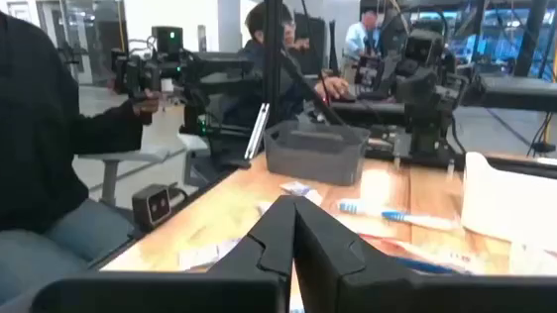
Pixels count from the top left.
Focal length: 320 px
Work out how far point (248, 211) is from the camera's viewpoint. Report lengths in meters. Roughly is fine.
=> 0.50 m
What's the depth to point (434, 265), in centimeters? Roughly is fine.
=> 39 cm
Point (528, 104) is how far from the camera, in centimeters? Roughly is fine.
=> 91 cm
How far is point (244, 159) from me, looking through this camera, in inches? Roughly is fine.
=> 28 in
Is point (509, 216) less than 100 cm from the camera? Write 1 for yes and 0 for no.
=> 1
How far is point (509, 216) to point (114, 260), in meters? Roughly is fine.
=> 0.50 m
